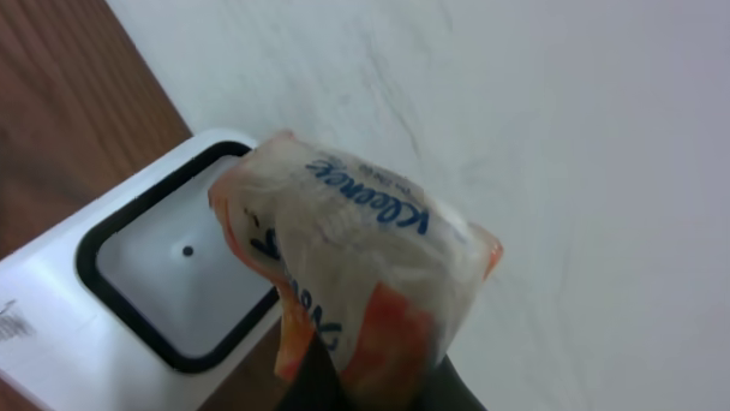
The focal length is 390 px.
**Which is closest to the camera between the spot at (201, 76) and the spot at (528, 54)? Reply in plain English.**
The spot at (528, 54) is the nearer one.

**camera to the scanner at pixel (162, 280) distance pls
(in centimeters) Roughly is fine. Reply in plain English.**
It's roughly 15 cm from the lens.

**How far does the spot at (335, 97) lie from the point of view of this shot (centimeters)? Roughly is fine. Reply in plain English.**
The depth is 21 cm.

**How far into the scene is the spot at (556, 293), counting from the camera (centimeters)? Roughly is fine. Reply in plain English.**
Depth: 21 cm.

